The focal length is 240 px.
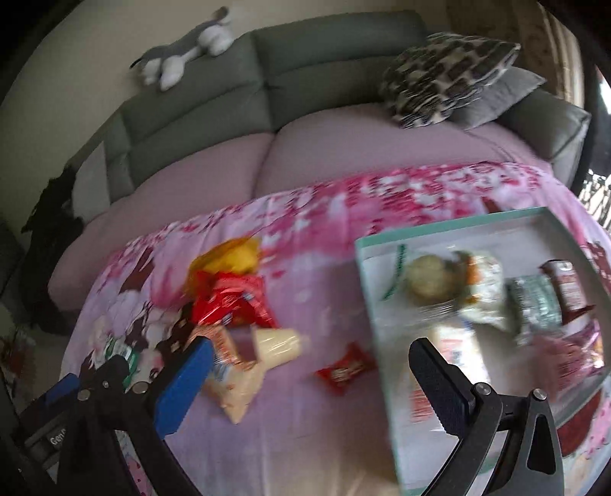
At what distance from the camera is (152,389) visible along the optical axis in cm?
6.2

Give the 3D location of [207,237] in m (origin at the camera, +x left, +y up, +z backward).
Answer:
(0.162, 0.051, -0.344)

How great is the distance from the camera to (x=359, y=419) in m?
0.151

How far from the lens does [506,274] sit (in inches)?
7.19

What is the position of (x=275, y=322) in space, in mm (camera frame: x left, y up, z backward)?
(33, -52, -222)

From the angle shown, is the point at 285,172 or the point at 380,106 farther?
the point at 380,106

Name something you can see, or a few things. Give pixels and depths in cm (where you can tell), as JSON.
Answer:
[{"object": "small red candy", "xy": [344, 368], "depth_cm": 16.9}, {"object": "pale bread pack", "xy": [275, 347], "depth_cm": 18.1}, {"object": "teal tray", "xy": [451, 225], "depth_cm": 21.7}, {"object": "patterned pillow", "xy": [447, 73]}, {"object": "grey sofa", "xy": [306, 76], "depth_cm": 67.0}, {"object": "plush toy", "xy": [187, 50]}]

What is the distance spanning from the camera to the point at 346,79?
25.74 inches

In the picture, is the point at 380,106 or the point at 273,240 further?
the point at 380,106

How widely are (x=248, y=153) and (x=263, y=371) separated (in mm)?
663

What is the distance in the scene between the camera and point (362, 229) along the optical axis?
0.273m

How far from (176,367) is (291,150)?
0.532 meters

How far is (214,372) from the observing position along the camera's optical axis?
0.541 feet

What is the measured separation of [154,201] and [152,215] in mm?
105

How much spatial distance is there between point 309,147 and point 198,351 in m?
0.503

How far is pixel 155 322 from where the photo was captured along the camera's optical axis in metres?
0.260

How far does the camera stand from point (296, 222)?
31.3 centimetres
